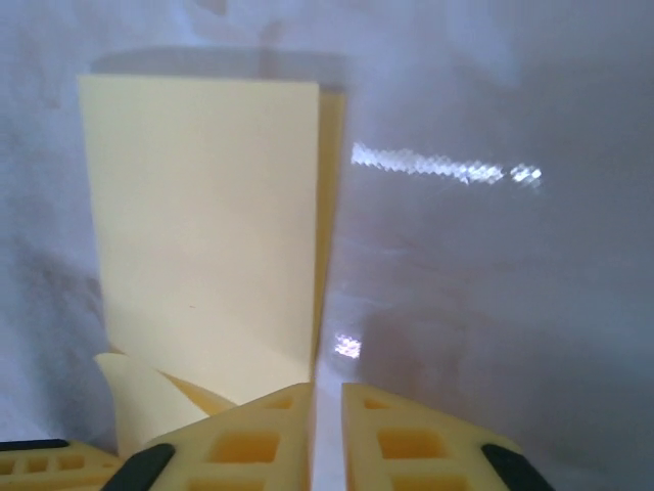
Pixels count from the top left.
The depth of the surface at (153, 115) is 0.114 meters.
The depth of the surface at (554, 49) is 0.064 meters.
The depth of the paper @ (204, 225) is 0.113 meters.
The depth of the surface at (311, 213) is 0.094 meters.
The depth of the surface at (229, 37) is 0.097 meters.
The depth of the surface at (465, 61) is 0.072 meters.
